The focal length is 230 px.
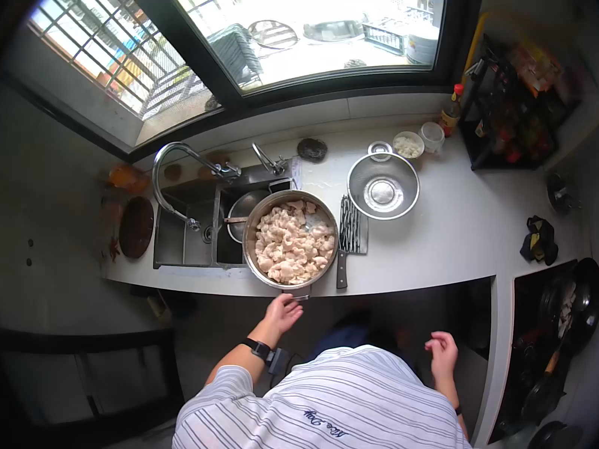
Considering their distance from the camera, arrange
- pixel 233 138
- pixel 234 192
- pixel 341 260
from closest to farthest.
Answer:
1. pixel 341 260
2. pixel 233 138
3. pixel 234 192

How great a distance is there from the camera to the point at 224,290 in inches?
33.00

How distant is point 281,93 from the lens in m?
0.657

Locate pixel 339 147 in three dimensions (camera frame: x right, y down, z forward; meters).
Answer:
(0.145, -0.282, 0.802)

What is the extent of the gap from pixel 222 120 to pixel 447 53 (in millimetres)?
766

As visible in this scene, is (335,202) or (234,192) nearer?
(335,202)

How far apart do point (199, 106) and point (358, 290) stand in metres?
0.967

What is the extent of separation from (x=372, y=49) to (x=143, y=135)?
1174 millimetres

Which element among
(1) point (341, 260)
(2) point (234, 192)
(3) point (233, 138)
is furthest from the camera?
(2) point (234, 192)

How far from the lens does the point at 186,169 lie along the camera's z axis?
3.340ft

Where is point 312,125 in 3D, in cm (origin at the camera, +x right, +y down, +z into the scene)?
(4.4, -36.8, 80.6)

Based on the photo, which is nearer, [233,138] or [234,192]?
[233,138]

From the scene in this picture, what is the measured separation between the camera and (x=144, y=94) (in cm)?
105.1

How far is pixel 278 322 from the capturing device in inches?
21.48

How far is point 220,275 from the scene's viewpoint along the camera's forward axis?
82.2 cm

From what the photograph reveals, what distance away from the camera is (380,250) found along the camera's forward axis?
674 mm

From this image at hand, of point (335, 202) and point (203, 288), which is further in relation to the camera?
point (203, 288)

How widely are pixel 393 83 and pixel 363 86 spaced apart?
4.01 inches

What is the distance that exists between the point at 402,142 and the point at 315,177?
0.330 meters

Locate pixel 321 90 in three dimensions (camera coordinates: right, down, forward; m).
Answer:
(0.063, -0.425, 0.641)

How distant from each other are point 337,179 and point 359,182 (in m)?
0.081

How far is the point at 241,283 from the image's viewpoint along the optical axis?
0.816 m

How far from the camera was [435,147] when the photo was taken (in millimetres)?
661
